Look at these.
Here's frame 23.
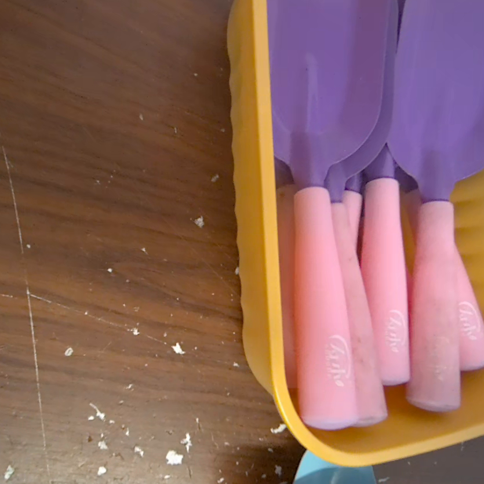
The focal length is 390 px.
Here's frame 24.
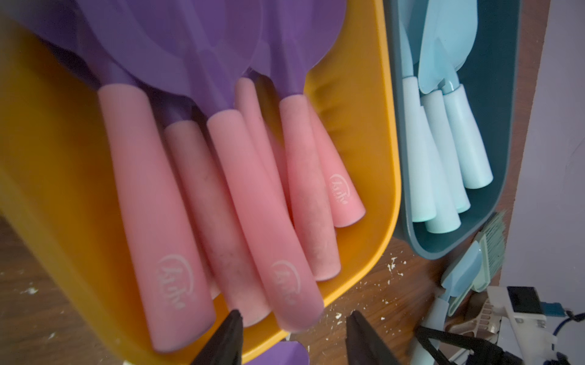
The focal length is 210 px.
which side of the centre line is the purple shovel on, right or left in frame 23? right
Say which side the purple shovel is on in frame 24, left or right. left
